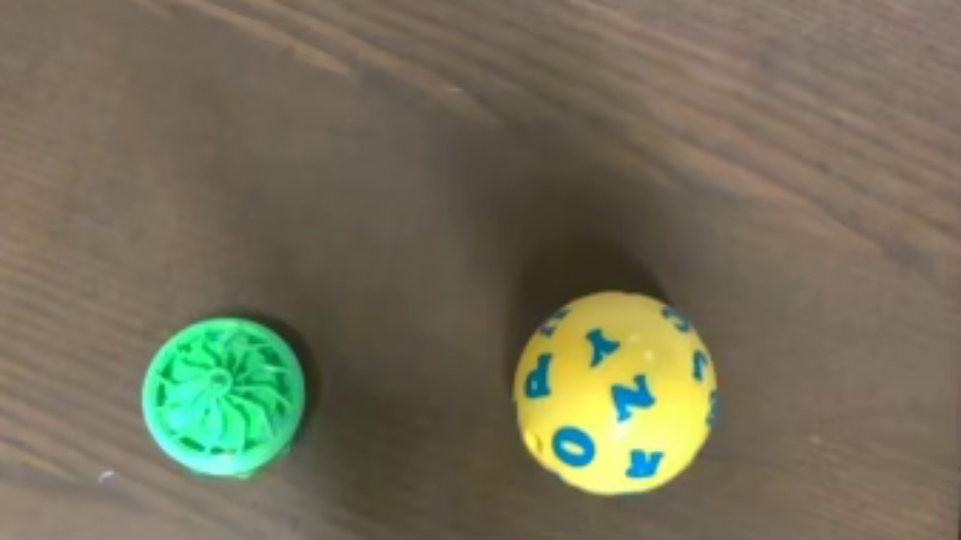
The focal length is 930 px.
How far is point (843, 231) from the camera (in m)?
0.367
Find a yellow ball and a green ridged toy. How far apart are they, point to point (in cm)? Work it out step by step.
Yellow ball: pixel (618, 373), depth ≈ 27.2 cm
Green ridged toy: pixel (226, 376), depth ≈ 29.8 cm
Difference across the image ≈ 12.1 cm
Depth difference = 29.8 − 27.2 = 2.6 cm
Distance = √(difference across the image² + depth difference²) = √(12.1² + 2.6²) = 12.4 cm
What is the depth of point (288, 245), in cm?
34.2
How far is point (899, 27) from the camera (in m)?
0.398
